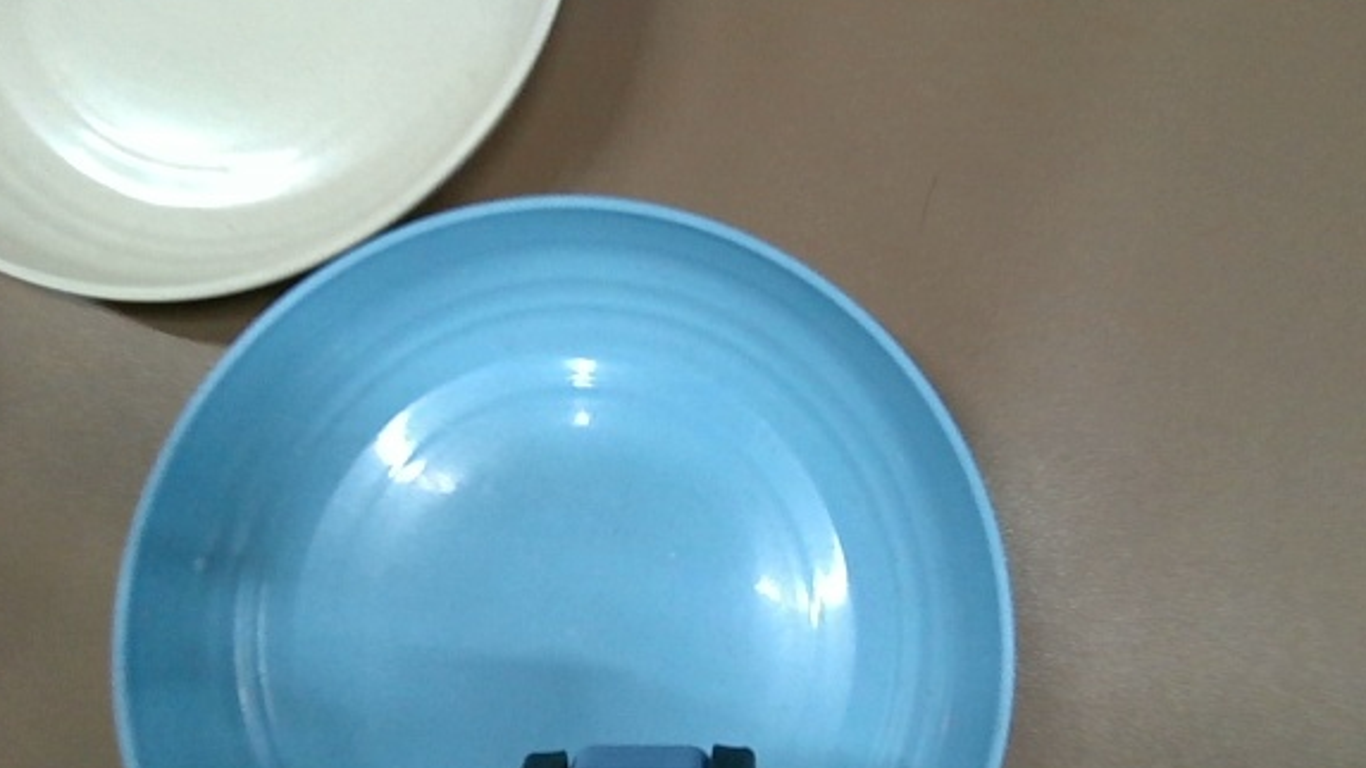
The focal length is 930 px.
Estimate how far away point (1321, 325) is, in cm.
22.8
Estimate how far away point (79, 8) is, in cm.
24.4
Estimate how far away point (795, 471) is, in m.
0.223
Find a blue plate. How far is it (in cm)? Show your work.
Position in the image: (563, 473)
Opposite edges: (124, 569), (994, 532)
Apparent span = √((994 - 124)² + (569 - 532)²) = 871 px
Physical span ≈ 19.2 cm
Distance = focal length × physical span / apparent span = 930 × 19.2 / 871 = 20.5 cm
